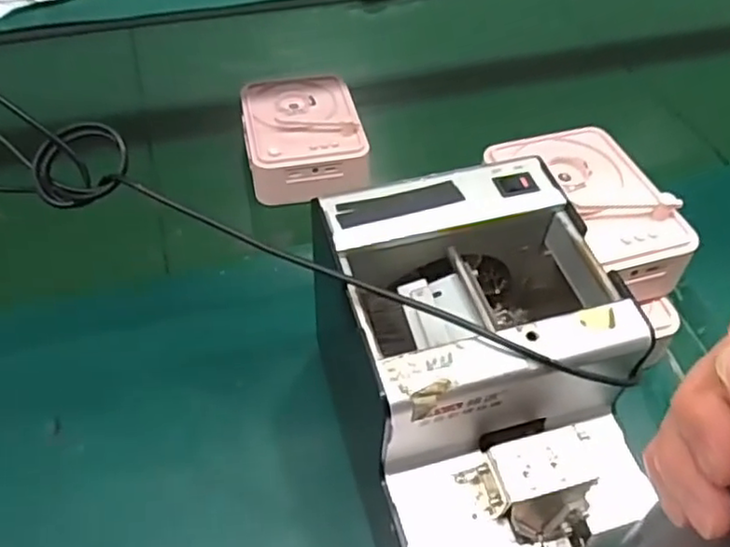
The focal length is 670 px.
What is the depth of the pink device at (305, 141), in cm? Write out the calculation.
Edge pixels: (305, 77), (305, 202)
Physical size ≈ 10.9 cm
Size in pixels = 202 − 77 = 125 px
Distance from the camera = focal length × physical size / size in pixels = 670 × 10.9 / 125 = 58.4 cm
